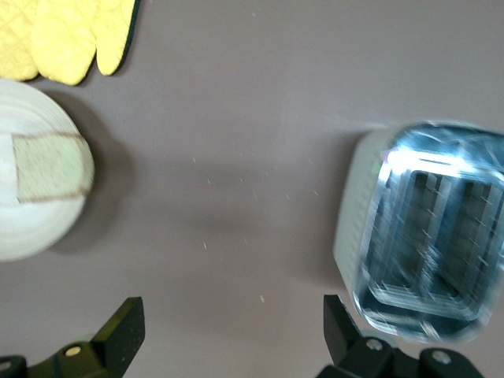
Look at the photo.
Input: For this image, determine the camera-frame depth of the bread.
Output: Relative to the camera, the bread sits at a depth of 540 mm.
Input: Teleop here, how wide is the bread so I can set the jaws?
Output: The width across the bread works out to 138 mm.
